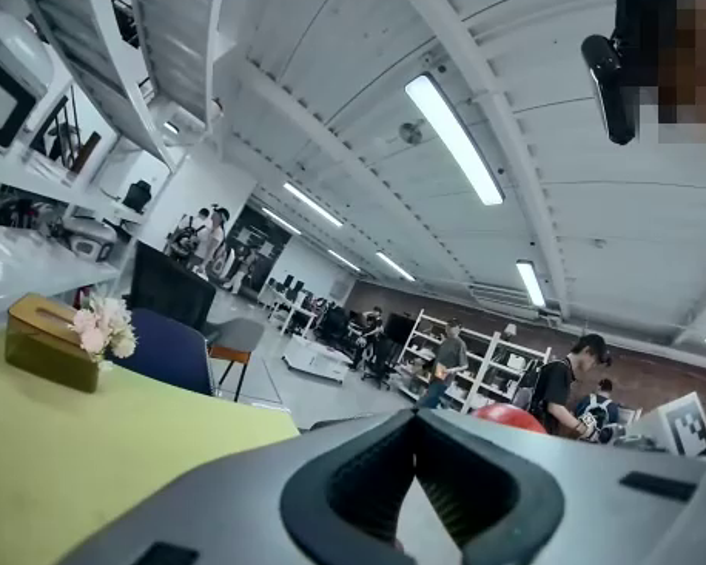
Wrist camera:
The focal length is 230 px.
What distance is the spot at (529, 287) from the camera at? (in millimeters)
2677 mm

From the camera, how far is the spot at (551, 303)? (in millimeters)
3170 mm

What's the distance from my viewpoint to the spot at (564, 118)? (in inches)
40.7 in

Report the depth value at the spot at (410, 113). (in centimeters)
189.5 cm

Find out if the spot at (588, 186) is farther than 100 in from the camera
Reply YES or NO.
NO

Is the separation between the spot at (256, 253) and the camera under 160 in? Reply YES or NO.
NO

